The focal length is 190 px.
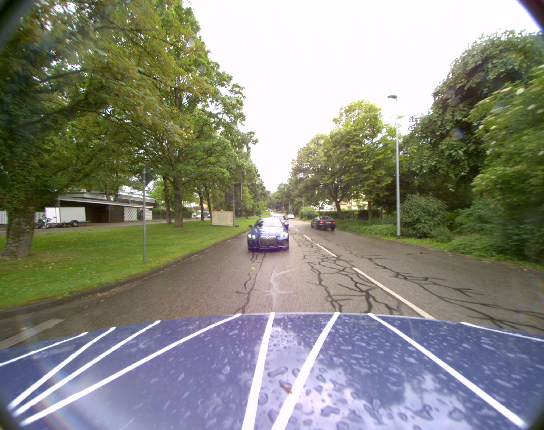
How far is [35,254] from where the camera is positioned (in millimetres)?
7164

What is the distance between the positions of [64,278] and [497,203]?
39.5 feet

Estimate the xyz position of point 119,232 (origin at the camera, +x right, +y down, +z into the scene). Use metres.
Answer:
(-11.54, 1.11, 14.33)

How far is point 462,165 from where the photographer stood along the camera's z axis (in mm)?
10817

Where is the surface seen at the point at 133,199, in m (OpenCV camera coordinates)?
(-32.41, -4.05, 44.26)

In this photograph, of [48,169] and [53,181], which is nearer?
[53,181]

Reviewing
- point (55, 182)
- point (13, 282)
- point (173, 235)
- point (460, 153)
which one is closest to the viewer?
point (13, 282)

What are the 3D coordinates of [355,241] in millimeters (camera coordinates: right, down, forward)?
(4848, 1460, 11277)

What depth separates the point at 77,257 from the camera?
697 centimetres

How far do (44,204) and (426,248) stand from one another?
15.1 meters

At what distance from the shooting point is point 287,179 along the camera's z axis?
220ft

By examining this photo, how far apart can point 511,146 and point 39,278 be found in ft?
44.4

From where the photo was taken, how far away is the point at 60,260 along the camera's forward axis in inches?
254

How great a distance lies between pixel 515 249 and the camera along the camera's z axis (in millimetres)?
5852

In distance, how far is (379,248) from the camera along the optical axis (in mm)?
9040

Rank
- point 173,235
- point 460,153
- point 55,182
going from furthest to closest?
point 173,235 → point 460,153 → point 55,182

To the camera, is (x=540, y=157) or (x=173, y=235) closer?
(x=540, y=157)

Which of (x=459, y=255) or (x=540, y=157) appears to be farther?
(x=459, y=255)

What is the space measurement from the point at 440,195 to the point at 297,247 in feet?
47.2

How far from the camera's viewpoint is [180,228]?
1670 cm

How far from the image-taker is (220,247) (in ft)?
35.1

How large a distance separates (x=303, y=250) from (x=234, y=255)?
10.3 ft

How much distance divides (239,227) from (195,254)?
13721mm
